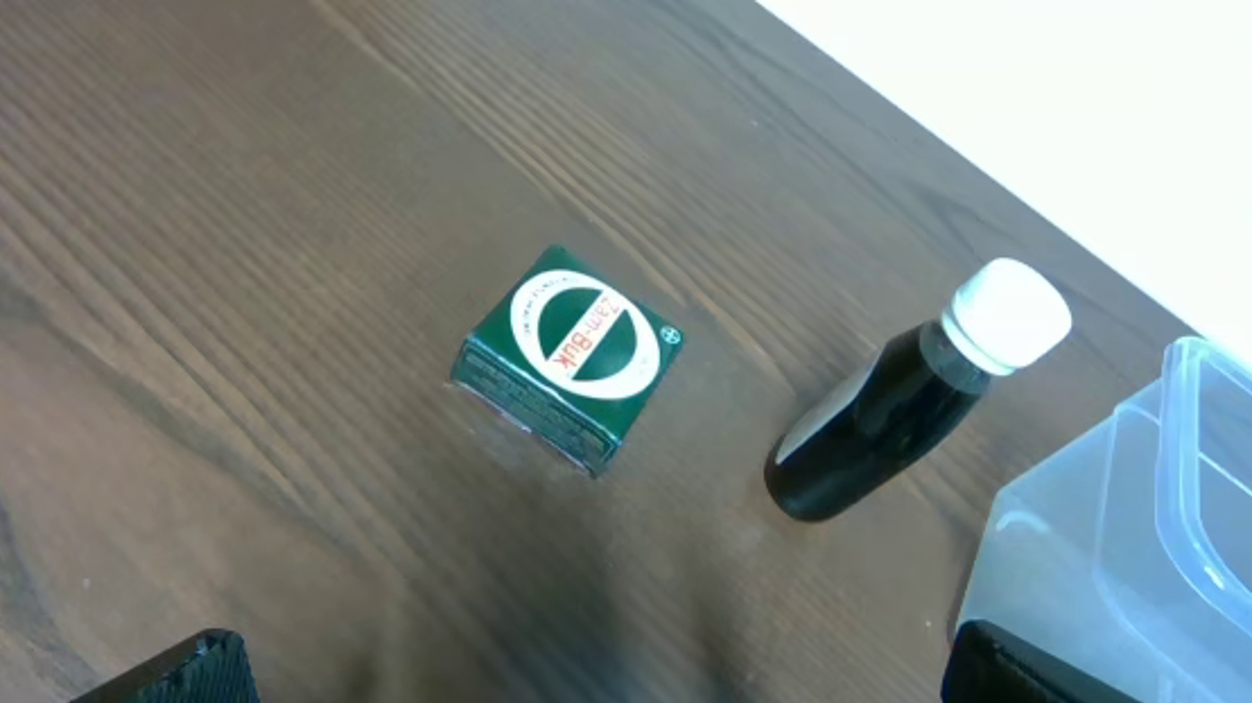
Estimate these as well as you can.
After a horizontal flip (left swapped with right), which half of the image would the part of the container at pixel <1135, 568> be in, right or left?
left

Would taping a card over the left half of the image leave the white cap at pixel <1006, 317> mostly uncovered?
yes

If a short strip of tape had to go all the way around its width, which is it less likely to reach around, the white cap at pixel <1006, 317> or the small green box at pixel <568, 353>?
the small green box

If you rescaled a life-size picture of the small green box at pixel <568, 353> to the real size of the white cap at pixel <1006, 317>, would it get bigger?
no

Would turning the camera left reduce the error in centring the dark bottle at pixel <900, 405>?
no

